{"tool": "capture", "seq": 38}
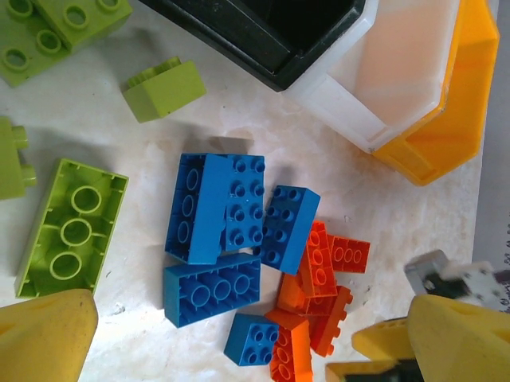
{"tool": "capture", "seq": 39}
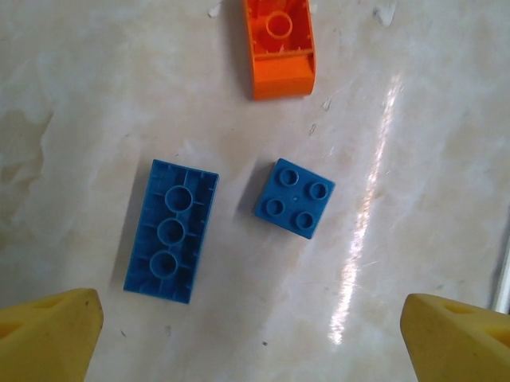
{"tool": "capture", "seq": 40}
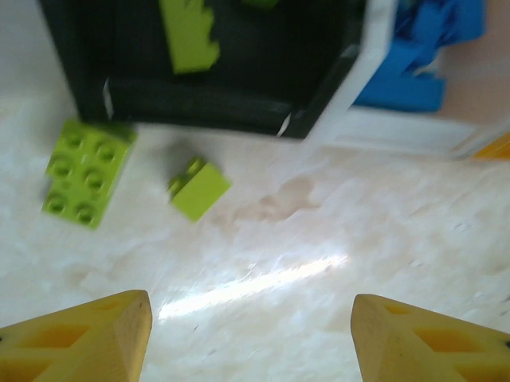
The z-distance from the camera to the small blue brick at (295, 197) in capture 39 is 0.156 m.
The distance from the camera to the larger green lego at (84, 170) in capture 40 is 0.157 m.
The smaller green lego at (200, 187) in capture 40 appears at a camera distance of 0.174 m.
